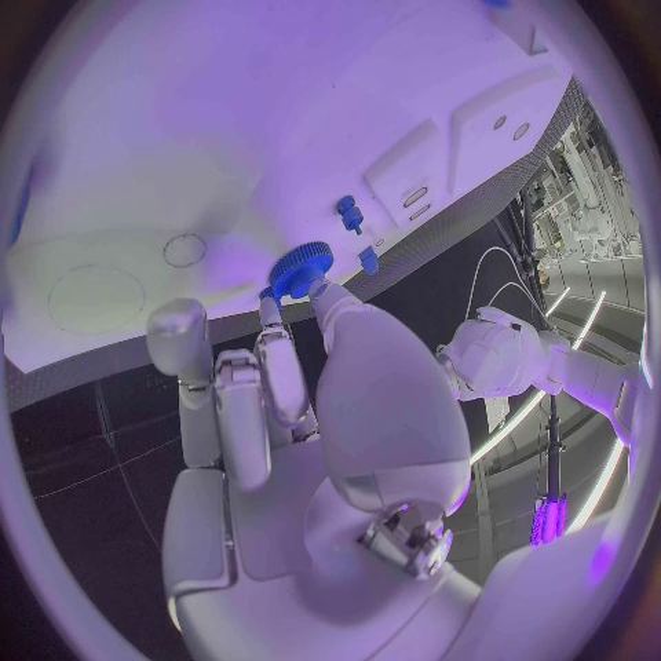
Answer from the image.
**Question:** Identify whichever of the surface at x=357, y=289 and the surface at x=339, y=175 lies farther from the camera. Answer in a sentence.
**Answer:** Comparing the surface at x=339, y=175 and the surface at x=357, y=289, the more distant object is the surface at x=357, y=289.

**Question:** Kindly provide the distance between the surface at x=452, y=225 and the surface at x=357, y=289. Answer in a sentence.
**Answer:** Measured point to point, the surface at x=452, y=225 and the surface at x=357, y=289 are 23.2 centimeters apart.

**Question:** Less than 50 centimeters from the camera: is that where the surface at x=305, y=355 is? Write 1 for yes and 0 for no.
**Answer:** 0

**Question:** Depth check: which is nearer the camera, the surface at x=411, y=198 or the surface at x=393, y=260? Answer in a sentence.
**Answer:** For the surface at x=411, y=198 versus the surface at x=393, y=260, closer to the camera is the surface at x=411, y=198.

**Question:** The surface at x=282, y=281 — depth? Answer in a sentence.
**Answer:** Relative to the camera, the surface at x=282, y=281 sits at a depth of 14.9 centimeters.

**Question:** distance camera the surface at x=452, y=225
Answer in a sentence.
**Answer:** The distance between the camera and the surface at x=452, y=225 comes out to 29.2 centimeters.

